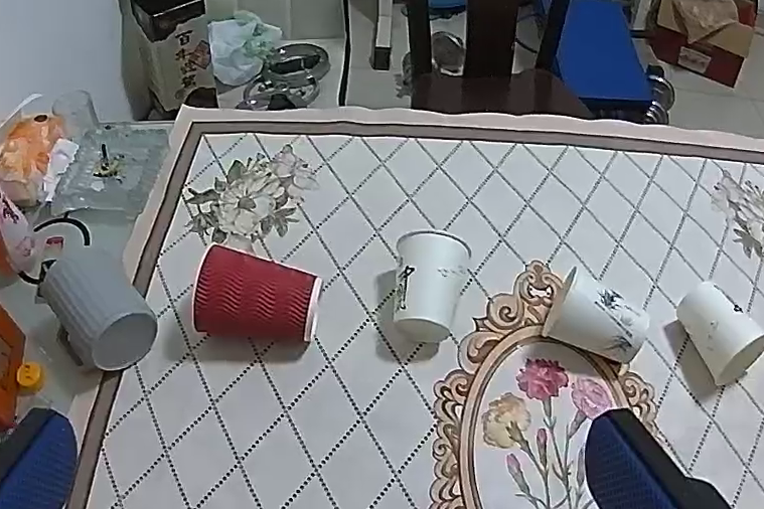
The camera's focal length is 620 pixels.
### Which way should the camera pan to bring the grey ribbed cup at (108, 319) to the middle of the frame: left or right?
Left

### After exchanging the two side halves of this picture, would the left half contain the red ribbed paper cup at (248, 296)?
No

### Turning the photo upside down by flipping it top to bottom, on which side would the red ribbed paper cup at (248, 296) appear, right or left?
Left

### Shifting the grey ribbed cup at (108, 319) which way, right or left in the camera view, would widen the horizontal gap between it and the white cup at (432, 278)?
Left

